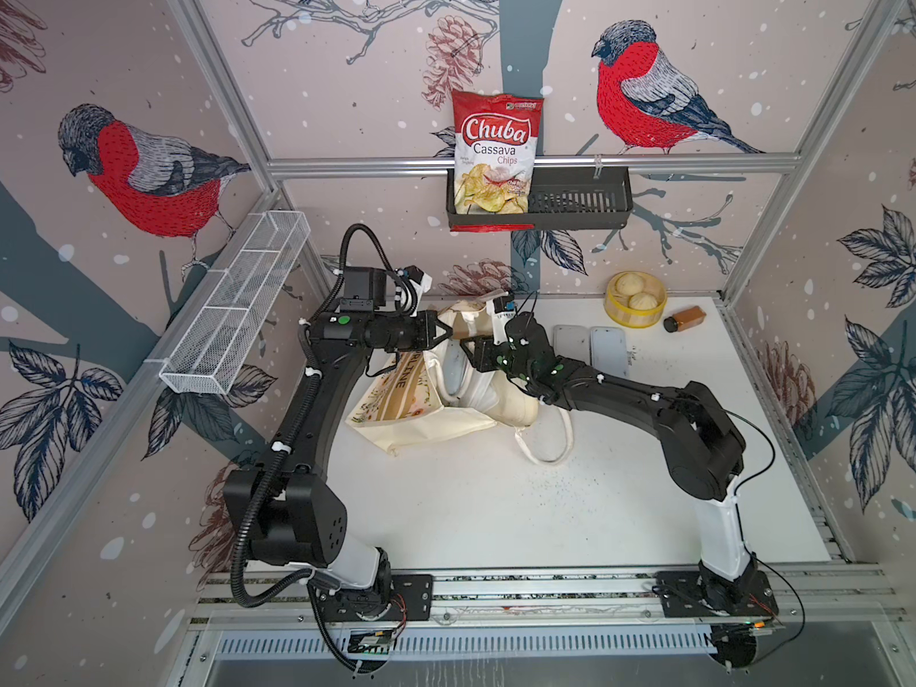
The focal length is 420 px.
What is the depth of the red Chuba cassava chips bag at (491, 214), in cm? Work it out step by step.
Endpoints: (455, 213), (527, 214)
Real span: about 15.7 cm
Apparent span = sqrt((527 - 455)^2 + (214 - 213)^2) = 72 px
Depth = focal length * real span / apparent span = 420 * 15.7 / 72 = 91.6 cm
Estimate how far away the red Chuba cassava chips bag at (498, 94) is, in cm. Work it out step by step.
Endpoints: (453, 89), (544, 98)
Real span: about 18.4 cm
Apparent span = sqrt((544 - 453)^2 + (98 - 89)^2) = 91 px
Depth = focal length * real span / apparent span = 420 * 18.4 / 91 = 84.9 cm
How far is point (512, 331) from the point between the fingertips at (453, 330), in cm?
13.8
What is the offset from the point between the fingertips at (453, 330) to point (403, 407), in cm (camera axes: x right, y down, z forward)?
-9.7, 14.8, 0.5
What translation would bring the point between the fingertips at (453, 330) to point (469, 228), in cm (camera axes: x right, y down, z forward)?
1.7, -23.0, 14.7
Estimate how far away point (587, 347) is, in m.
1.080
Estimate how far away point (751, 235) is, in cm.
111.0
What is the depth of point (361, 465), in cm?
90.9
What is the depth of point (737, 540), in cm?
60.6
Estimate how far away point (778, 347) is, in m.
1.049
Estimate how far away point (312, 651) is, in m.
0.704
